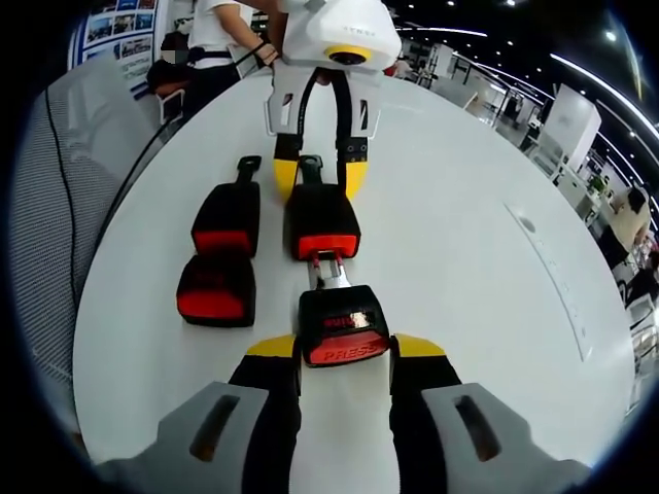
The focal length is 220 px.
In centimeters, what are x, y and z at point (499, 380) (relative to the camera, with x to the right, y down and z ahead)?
(14.2, 11.9, 12.2)

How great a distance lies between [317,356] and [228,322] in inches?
2.35

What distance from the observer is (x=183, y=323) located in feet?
0.400

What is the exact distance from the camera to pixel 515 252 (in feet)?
0.769

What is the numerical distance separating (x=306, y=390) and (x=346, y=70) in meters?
0.235

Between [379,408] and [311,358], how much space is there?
59 millimetres

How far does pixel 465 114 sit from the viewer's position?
75.8 cm

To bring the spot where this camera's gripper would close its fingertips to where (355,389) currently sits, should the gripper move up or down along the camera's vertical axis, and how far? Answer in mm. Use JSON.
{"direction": "down", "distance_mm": 31}

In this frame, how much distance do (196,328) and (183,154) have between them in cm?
28.4

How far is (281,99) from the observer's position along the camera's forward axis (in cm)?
14.2

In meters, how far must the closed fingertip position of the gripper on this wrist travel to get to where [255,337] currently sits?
0.059

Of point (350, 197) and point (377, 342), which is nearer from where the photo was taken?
point (377, 342)

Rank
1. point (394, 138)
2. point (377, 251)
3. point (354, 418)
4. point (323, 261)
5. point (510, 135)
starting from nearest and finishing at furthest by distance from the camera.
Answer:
point (354, 418) → point (323, 261) → point (377, 251) → point (394, 138) → point (510, 135)

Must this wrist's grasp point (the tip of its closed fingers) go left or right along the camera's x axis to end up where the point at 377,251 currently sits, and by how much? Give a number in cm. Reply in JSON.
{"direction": "right", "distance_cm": 3.2}

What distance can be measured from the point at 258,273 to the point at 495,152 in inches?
27.73

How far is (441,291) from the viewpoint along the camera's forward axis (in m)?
0.176

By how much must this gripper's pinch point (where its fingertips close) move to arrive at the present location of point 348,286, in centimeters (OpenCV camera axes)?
(0.4, -3.2, 2.8)

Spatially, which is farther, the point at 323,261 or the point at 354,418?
the point at 323,261

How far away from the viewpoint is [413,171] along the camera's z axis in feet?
1.001

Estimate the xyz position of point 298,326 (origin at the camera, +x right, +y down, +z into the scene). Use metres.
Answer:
(-0.027, 0.056, 0.140)

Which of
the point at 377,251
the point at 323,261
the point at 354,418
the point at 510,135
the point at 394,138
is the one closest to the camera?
the point at 354,418

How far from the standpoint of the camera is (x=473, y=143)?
18.89 inches

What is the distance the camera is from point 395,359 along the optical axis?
8.5 cm

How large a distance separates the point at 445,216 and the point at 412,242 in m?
0.080

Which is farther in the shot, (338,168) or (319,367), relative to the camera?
(338,168)

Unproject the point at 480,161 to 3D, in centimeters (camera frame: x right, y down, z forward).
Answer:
(33.8, -19.8, 40.8)

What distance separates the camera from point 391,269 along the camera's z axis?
0.185 m
